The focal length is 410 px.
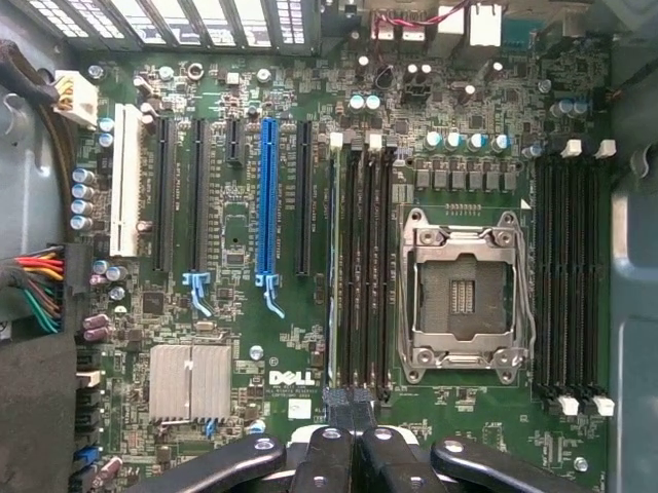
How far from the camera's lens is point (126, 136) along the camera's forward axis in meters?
0.228

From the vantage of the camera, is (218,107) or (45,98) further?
(218,107)

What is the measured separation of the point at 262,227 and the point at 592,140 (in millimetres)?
204

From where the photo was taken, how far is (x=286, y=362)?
240mm

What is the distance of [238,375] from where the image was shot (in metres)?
0.239

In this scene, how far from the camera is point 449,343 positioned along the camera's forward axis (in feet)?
0.778

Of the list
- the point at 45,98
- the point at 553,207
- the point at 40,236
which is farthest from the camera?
the point at 553,207

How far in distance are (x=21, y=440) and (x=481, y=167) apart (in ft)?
0.894

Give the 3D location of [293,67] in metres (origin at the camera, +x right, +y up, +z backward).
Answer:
(-0.021, 0.112, -0.244)

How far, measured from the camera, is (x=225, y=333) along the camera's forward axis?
0.784 feet

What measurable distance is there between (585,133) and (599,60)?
4.8cm

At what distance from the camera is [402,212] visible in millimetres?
230

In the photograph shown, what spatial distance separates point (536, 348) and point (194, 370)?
201mm

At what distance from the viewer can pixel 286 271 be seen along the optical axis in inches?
9.49

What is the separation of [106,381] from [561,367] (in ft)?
0.888

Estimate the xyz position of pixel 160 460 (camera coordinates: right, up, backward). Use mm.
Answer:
(-99, -124, -236)

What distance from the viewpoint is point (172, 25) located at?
0.713 feet

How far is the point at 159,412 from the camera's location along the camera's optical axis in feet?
0.749

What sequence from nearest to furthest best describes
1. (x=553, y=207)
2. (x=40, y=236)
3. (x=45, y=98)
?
(x=45, y=98) < (x=40, y=236) < (x=553, y=207)

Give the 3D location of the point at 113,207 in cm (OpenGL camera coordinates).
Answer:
(-12.0, 2.4, -22.5)

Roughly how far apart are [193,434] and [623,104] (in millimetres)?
321

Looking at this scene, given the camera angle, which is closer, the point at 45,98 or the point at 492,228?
the point at 45,98
